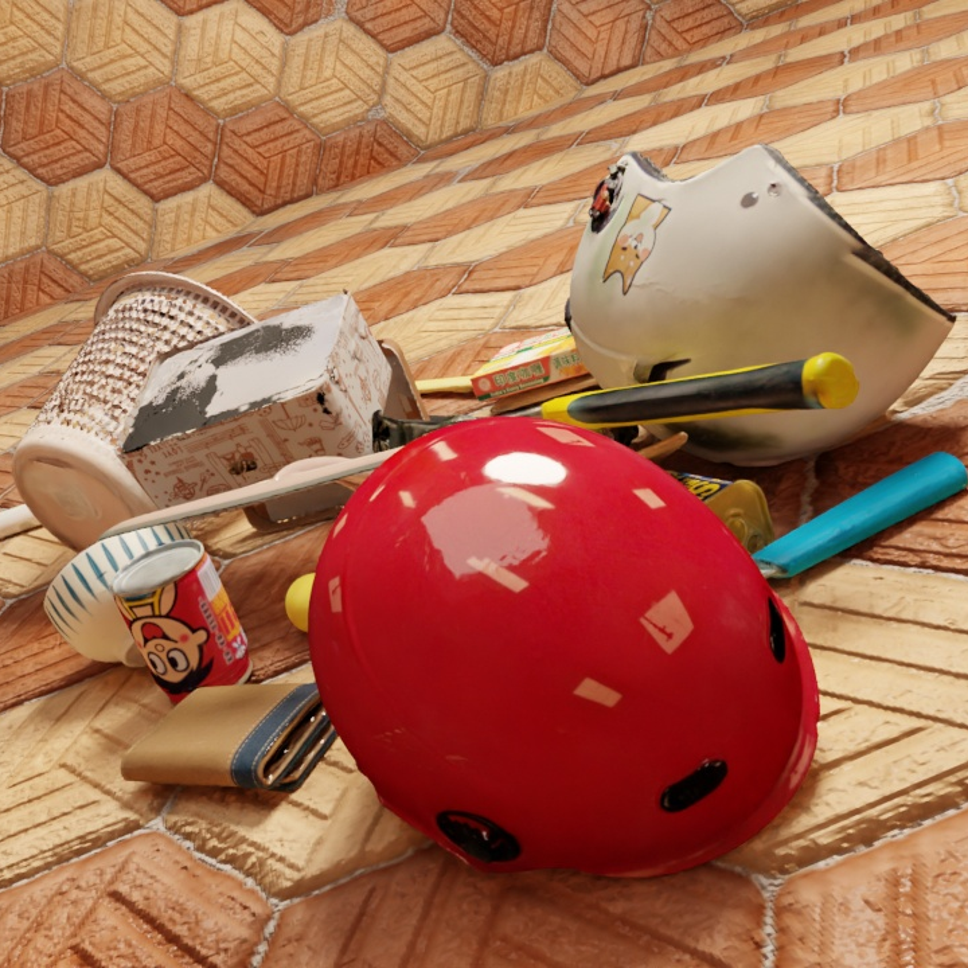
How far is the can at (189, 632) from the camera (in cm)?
80.6
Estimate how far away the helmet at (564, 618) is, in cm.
56.1
